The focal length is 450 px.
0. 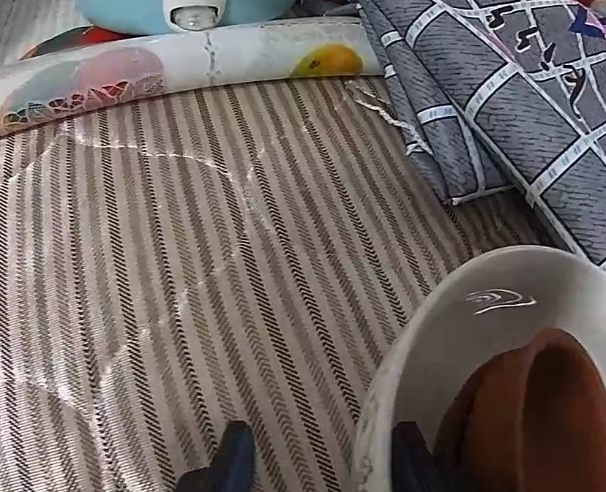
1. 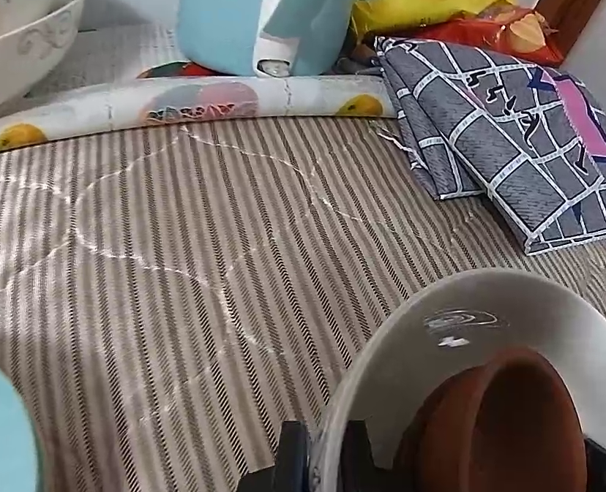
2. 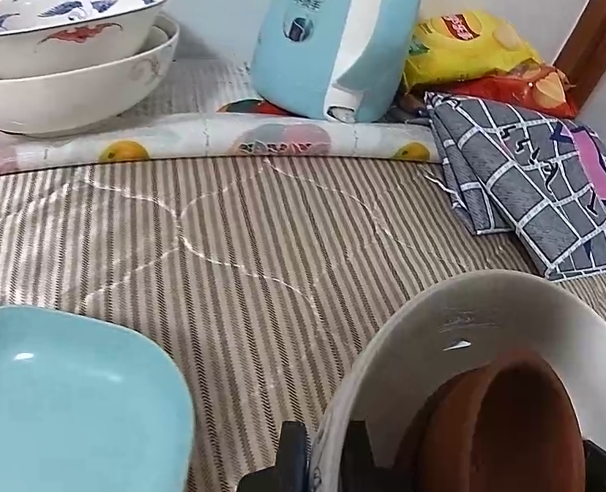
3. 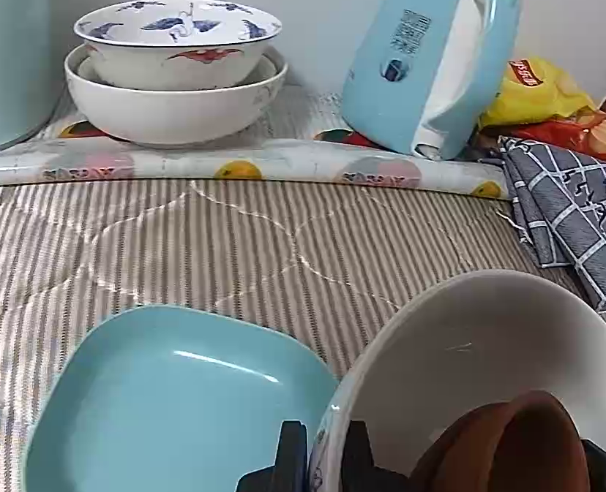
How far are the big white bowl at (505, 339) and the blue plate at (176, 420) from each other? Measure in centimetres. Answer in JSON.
{"answer_cm": 16.4}

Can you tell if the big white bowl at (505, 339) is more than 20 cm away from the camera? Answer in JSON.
{"answer": false}

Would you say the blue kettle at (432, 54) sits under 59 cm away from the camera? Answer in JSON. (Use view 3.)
{"answer": true}

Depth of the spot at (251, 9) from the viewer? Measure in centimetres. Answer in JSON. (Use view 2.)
{"answer_cm": 44.9}

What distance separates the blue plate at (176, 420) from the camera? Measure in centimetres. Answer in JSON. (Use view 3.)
{"answer_cm": 21.1}

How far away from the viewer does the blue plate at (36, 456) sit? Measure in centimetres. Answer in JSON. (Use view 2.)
{"answer_cm": 16.6}

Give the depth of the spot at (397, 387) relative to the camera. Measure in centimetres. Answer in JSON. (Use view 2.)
{"answer_cm": 11.3}

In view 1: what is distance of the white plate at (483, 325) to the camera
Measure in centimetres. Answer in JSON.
{"answer_cm": 12.6}

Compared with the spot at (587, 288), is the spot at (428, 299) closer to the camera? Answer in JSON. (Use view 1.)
{"answer": true}

